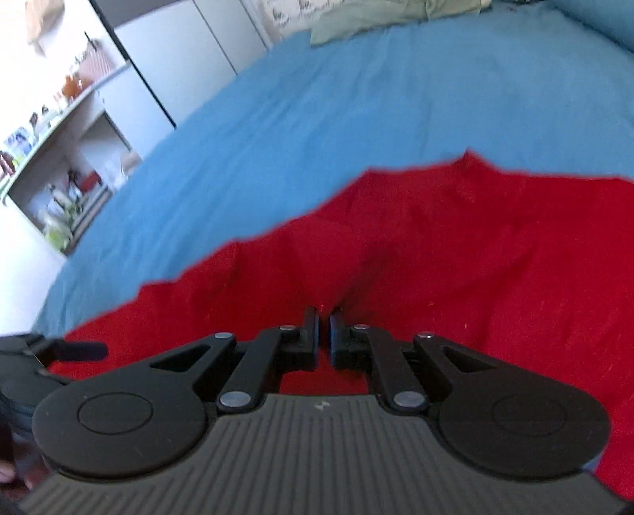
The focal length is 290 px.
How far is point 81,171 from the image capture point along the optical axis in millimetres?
855

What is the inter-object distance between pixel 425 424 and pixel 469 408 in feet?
0.036

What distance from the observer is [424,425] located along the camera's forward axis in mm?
50

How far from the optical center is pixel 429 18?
678mm

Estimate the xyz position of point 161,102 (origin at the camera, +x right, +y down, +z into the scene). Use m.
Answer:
(-0.543, -0.509, 0.791)

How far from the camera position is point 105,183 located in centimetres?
89.2

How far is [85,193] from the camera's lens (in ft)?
3.018

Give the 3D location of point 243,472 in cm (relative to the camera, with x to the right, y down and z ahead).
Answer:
(-1.4, 3.8, 3.9)

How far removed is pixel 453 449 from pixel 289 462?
0.030 meters

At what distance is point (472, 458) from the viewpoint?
0.039 m

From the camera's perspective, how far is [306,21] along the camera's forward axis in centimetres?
108.4

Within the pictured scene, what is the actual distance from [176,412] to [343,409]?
36mm

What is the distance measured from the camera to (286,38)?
117.7 centimetres
